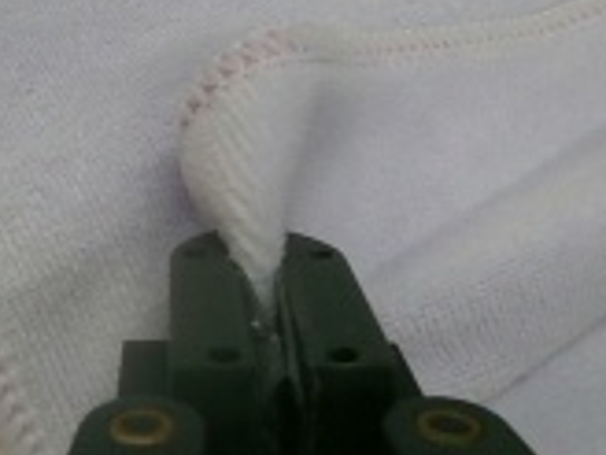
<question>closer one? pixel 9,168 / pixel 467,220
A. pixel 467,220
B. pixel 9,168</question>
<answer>B. pixel 9,168</answer>
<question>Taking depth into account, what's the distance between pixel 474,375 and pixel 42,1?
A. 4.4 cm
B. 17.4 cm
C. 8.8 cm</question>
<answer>C. 8.8 cm</answer>
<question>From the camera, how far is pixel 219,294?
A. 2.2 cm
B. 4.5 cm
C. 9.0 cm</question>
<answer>C. 9.0 cm</answer>
